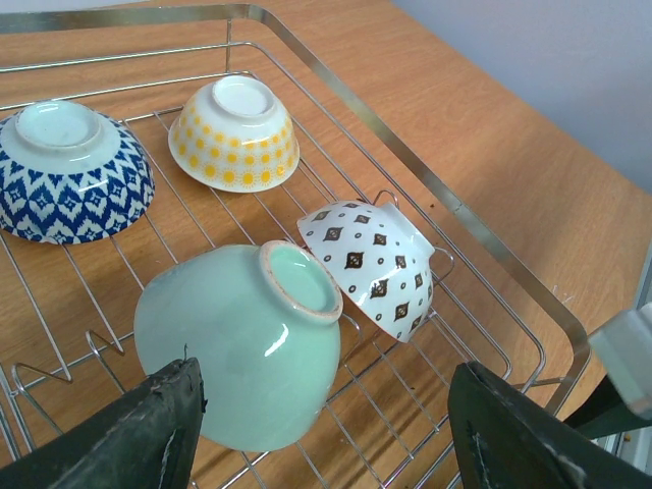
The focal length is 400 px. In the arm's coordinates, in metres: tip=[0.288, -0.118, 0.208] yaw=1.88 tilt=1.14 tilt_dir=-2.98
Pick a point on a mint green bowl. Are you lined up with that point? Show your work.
Mint green bowl: pixel (255, 311)
Going straight down, the gripper lands at: (250, 462)
Gap right in the picture ≈ -0.011 m
Gap up in the picture ≈ 0.055 m
Picture right, in the arm's axes = (cos(yaw), sin(yaw)) = (cos(1.88), sin(1.88)) = (-0.304, 0.953)
Picture up, in the arm's axes = (-sin(yaw), cos(yaw)) = (-0.953, -0.304)
Move = gap right × picture right + gap up × picture up = -0.011 × (-0.304, 0.953) + 0.055 × (-0.953, -0.304) = (-0.049, -0.027) m
New position = tip + move = (0.288, -0.118) + (-0.049, -0.027) = (0.239, -0.145) m
Length of the move = √((-0.049)² + (-0.027)²) = 0.056 m
Lined up (within 0.02 m)? 0.056 ≥ 0.02, so no
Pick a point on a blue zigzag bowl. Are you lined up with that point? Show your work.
Blue zigzag bowl: pixel (75, 172)
Going straight down, the gripper lands at: (250, 462)
Gap right in the picture ≈ -0.134 m
Gap up in the picture ≈ 0.162 m
Picture right, in the arm's axes = (cos(yaw), sin(yaw)) = (cos(1.88), sin(1.88)) = (-0.304, 0.953)
Picture up, in the arm's axes = (-sin(yaw), cos(yaw)) = (-0.953, -0.304)
Move = gap right × picture right + gap up × picture up = -0.134 × (-0.304, 0.953) + 0.162 × (-0.953, -0.304) = (-0.114, -0.177) m
New position = tip + move = (0.288, -0.118) + (-0.114, -0.177) = (0.174, -0.295) m
Length of the move = √((-0.114)² + (-0.177)²) = 0.211 m
Lined up (within 0.02 m)? 0.211 ≥ 0.02, so no
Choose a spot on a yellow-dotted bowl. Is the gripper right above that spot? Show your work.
Yellow-dotted bowl: pixel (231, 140)
Going straight down, the gripper lands at: (250, 462)
Gap right in the picture ≈ -0.043 m
Gap up in the picture ≈ 0.233 m
Picture right, in the arm's axes = (cos(yaw), sin(yaw)) = (cos(1.88), sin(1.88)) = (-0.304, 0.953)
Picture up, in the arm's axes = (-sin(yaw), cos(yaw)) = (-0.953, -0.304)
Move = gap right × picture right + gap up × picture up = -0.043 × (-0.304, 0.953) + 0.233 × (-0.953, -0.304) = (-0.209, -0.112) m
New position = tip + move = (0.288, -0.118) + (-0.209, -0.112) = (0.079, -0.230) m
Length of the move = √((-0.209)² + (-0.112)²) = 0.237 m
Lined up (within 0.02 m)? 0.237 ≥ 0.02, so no
